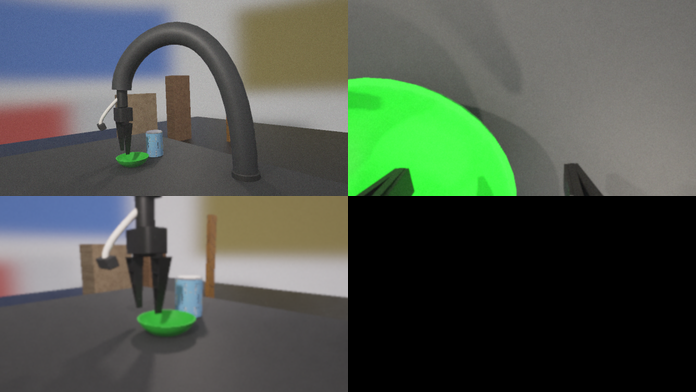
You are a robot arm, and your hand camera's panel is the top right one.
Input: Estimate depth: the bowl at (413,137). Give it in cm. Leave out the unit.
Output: 16.0
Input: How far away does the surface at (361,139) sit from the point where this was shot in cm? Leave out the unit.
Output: 16.1
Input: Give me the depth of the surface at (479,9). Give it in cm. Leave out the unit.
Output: 13.5
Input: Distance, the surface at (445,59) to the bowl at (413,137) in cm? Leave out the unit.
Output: 5.5
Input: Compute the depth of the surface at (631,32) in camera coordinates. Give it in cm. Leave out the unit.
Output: 13.2
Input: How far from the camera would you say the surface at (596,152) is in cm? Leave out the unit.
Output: 15.9
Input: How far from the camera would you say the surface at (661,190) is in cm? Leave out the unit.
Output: 16.5
